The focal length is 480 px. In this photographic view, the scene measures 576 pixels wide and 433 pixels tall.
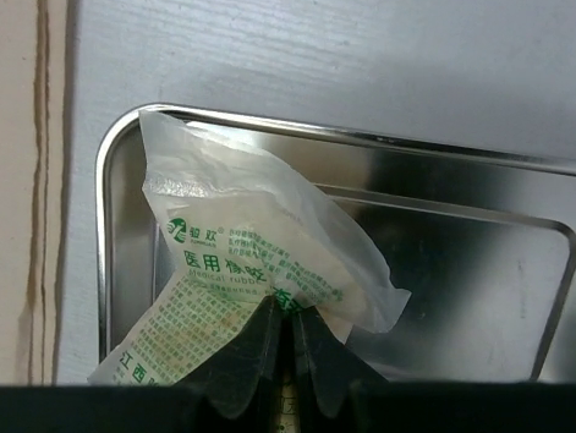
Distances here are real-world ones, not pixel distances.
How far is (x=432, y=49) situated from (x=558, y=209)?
0.286 ft

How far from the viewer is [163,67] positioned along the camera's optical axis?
0.210 meters

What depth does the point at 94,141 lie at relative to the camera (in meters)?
0.223

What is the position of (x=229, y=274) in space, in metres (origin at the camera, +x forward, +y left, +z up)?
(0.150, 0.018, -0.018)

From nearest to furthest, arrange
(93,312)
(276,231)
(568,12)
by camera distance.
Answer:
(276,231)
(568,12)
(93,312)

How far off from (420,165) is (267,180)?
85mm

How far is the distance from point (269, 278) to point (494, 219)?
11.9 centimetres

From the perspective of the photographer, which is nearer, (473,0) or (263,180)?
(263,180)

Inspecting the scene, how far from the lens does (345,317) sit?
5.69 inches

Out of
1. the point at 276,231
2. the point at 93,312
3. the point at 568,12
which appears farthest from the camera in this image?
the point at 93,312

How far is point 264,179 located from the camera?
0.488 feet

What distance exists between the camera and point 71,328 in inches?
9.91

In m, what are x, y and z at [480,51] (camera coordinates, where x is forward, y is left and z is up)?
(0.195, -0.077, 0.066)

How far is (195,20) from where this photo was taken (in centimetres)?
20.4

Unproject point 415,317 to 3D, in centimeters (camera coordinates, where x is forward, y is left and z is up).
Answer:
(22.7, -6.1, -4.8)

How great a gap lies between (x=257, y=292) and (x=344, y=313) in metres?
0.027

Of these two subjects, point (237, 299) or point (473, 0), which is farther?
point (473, 0)

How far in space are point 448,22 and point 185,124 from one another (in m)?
0.111

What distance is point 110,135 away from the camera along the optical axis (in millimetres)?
182

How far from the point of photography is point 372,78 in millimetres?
202

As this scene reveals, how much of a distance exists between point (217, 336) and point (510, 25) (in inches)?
6.41

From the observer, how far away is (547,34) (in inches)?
7.49

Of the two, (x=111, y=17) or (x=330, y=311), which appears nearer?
(x=330, y=311)
